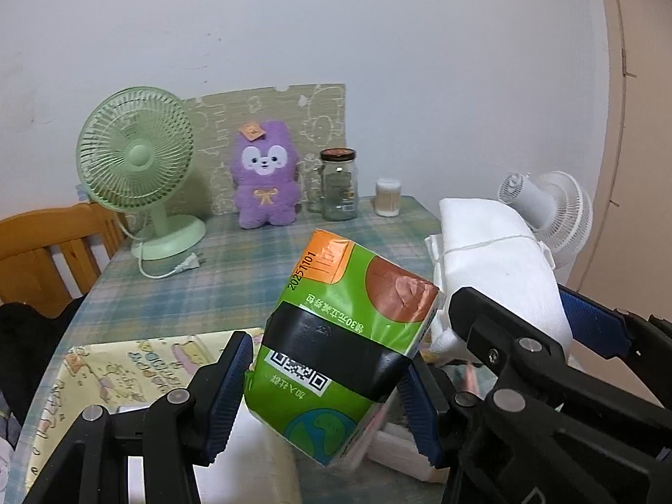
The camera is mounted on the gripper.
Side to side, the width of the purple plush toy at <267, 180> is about 13.2 centimetres.
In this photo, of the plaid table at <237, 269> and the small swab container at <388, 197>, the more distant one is the small swab container.
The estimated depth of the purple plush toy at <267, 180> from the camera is 58.0 centimetres.
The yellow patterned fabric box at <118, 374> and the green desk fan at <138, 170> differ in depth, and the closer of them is the yellow patterned fabric box.
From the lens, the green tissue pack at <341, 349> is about 9.7 centimetres away.
